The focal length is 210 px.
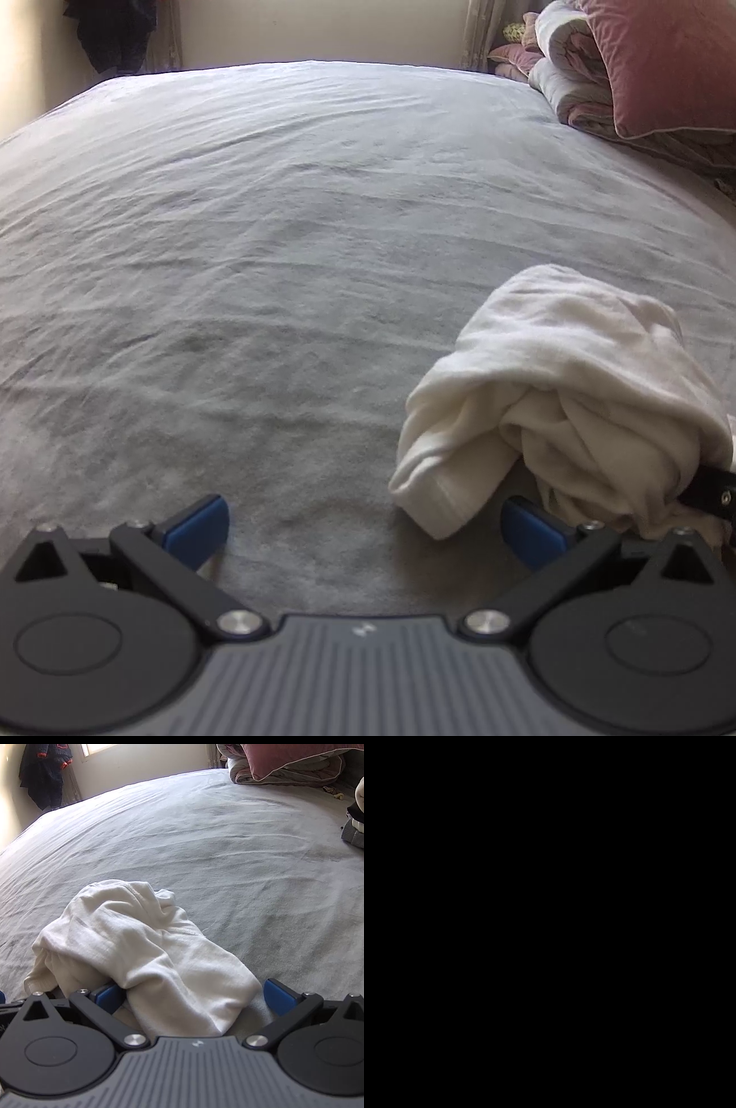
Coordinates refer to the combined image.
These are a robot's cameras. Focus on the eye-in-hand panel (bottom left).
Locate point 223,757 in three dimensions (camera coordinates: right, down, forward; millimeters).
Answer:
(354, -1596, 1459)

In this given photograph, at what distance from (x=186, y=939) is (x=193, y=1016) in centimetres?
6.1

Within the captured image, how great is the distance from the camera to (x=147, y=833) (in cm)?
38.5

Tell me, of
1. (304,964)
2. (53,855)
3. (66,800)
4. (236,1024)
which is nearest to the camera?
(236,1024)

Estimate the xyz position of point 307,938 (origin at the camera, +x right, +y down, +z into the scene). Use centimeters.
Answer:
(11.1, 1.1, 16.1)

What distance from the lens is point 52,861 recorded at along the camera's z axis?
0.429 m

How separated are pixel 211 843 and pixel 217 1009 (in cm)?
26.3

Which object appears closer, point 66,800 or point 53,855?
point 53,855

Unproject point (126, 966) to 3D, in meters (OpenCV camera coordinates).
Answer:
(-0.031, 0.023, 0.113)

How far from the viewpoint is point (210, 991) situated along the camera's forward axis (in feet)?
0.393

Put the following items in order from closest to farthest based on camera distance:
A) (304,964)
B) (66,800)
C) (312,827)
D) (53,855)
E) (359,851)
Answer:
(304,964) → (359,851) → (312,827) → (53,855) → (66,800)

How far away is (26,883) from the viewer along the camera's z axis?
0.386 m

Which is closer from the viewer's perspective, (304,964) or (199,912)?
(304,964)

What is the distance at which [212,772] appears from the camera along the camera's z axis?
955mm

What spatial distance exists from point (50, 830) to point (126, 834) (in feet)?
2.209

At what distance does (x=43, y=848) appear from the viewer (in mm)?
557

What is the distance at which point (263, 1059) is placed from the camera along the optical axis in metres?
0.046

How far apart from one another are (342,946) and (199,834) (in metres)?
0.282

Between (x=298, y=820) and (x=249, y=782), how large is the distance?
0.434m

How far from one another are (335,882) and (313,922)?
0.086 metres

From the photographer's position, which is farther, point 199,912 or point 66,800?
point 66,800

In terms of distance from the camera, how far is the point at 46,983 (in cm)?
17.2

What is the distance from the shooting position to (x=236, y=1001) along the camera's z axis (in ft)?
0.362
